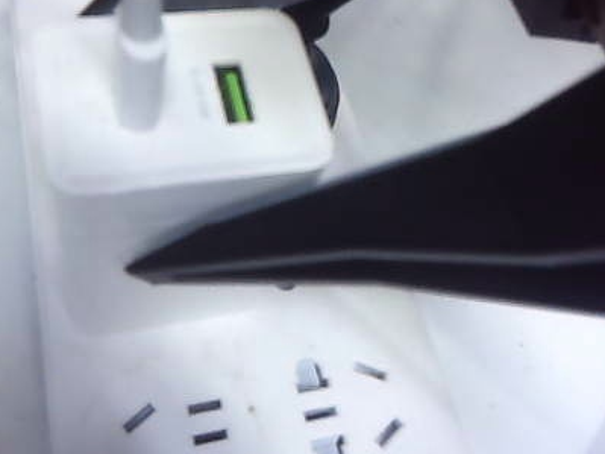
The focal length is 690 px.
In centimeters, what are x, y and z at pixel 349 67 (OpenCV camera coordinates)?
(1.6, -5.5, 23.9)

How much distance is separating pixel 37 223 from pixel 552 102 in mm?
138

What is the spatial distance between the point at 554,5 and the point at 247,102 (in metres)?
0.052

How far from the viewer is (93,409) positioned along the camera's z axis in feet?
0.480

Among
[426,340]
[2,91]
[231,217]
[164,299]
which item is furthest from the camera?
[2,91]

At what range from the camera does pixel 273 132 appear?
0.105m

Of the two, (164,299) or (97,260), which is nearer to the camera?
(97,260)

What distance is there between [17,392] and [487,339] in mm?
130

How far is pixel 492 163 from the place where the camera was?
0.088m

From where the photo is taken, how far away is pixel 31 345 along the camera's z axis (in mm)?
175

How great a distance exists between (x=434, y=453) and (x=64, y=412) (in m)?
0.083

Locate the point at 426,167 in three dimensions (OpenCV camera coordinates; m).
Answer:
(0.016, -0.008, 0.091)

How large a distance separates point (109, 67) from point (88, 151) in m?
0.015

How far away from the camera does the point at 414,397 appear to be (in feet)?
0.544

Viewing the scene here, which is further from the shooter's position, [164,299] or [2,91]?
[2,91]

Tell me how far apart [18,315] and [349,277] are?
10.9cm

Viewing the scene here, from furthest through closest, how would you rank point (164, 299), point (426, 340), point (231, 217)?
point (426, 340)
point (164, 299)
point (231, 217)

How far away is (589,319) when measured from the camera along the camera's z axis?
0.712 ft

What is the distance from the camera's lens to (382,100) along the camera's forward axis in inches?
9.27

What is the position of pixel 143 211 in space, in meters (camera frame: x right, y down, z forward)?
(-0.024, -0.002, 0.103)

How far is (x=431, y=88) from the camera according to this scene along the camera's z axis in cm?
24.3

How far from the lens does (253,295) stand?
164 mm
